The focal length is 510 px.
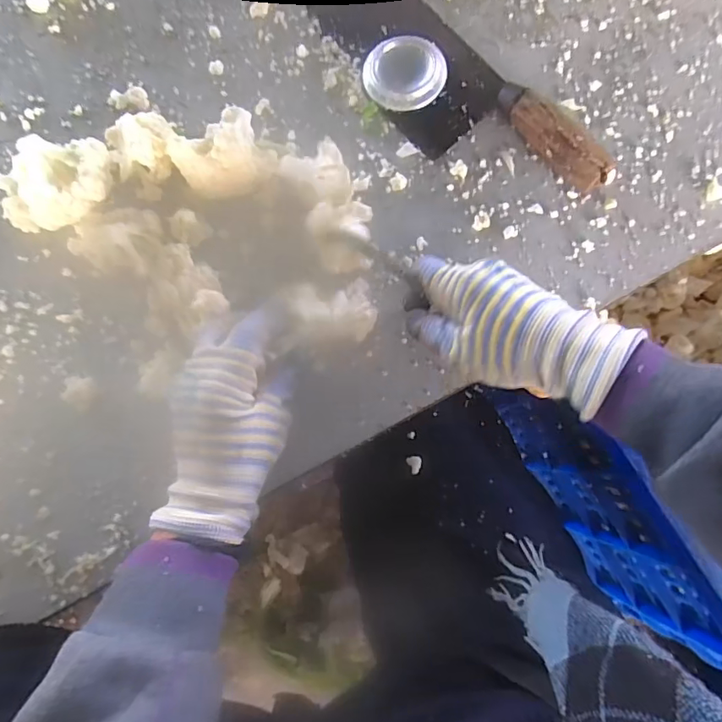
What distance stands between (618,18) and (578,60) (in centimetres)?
5.4

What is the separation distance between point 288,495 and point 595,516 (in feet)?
1.114

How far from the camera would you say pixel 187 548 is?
0.886 ft

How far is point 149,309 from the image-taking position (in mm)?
360

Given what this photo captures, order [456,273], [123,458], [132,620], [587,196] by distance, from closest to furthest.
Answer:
[132,620], [456,273], [123,458], [587,196]

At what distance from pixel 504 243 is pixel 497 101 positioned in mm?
111

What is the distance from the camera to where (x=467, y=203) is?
0.386 metres

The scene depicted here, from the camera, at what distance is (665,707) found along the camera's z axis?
0.493 feet

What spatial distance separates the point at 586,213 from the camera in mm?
384

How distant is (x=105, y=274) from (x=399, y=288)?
210 mm

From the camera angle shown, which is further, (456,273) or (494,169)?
(494,169)

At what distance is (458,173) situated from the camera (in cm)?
38.8

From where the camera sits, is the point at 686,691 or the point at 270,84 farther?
the point at 270,84

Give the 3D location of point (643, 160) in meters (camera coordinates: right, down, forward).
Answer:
(0.218, -0.155, 0.394)

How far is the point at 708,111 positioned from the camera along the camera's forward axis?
401mm

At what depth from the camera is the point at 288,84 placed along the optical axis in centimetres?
40.5

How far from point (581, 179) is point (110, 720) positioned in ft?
1.374

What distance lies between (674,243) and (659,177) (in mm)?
54

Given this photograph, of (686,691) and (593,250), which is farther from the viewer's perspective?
(593,250)

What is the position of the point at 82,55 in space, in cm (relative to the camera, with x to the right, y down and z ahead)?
(-22.1, -24.2, 40.5)

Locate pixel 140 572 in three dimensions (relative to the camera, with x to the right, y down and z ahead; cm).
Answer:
(-11.6, 11.1, 26.8)

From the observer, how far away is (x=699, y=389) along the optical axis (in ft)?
0.813

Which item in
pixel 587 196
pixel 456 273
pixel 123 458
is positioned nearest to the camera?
pixel 456 273
